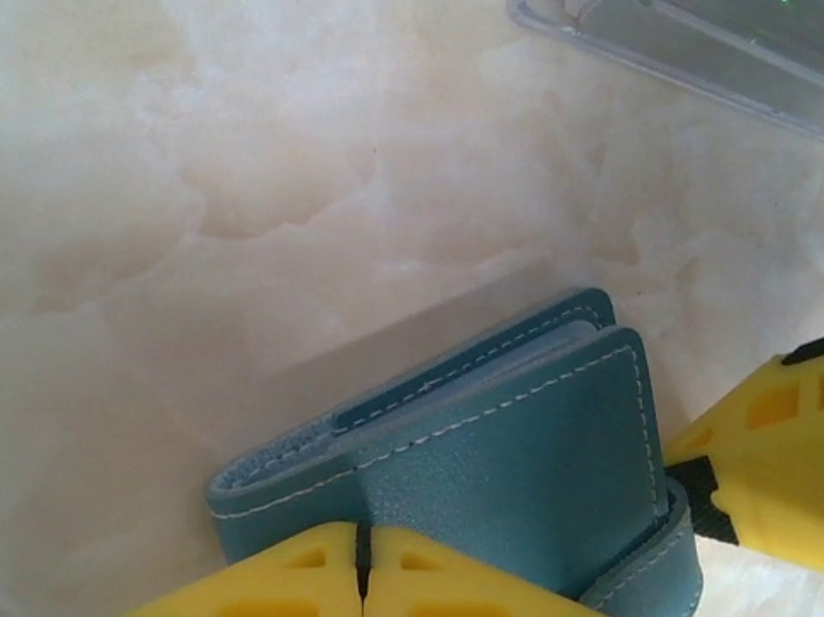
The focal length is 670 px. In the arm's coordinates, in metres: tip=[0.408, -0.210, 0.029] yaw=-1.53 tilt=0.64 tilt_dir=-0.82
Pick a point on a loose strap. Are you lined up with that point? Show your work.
Loose strap: pixel (651, 575)
Going straight down, the gripper lands at: (322, 529)
Offset right in the picture ≈ 0.055 m
Offset up in the picture ≈ -0.012 m
Picture right, in the arm's axes = (cos(yaw), sin(yaw)) = (cos(-1.53), sin(-1.53)) = (0.041, -0.999)
Picture up, in the arm's axes = (-sin(yaw), cos(yaw)) = (0.999, 0.041)
Move = offset right · picture right + offset up · picture up = 0.055 · (0.041, -0.999) + (-0.012) · (0.999, 0.041) = (-0.010, -0.055) m
New position = tip + move = (0.408, -0.210) + (-0.010, -0.055) = (0.398, -0.265) m
Length of the move = √((-0.010)² + (-0.055)²) = 0.056 m
Lined up (within 0.02 m)? 0.056 ≥ 0.02, so no
